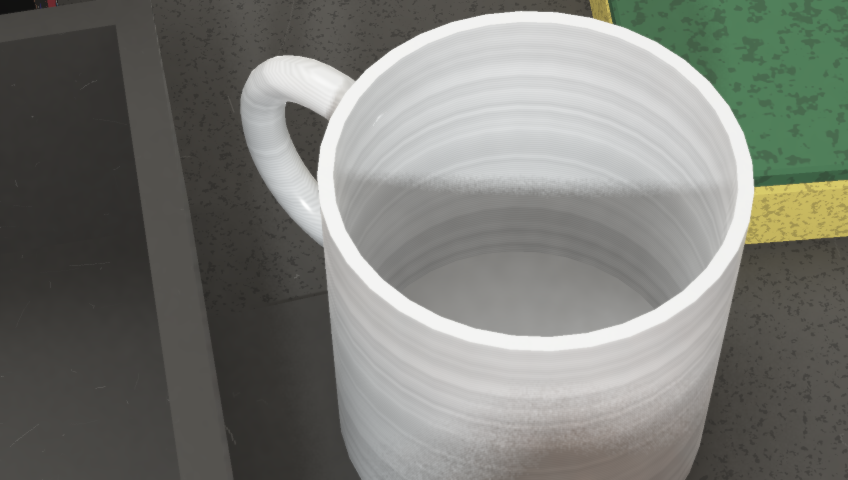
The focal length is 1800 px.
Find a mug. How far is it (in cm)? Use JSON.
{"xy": [517, 237], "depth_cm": 43.0}
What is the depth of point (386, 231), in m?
0.404
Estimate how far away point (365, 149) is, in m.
0.373
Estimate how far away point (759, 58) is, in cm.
43.9
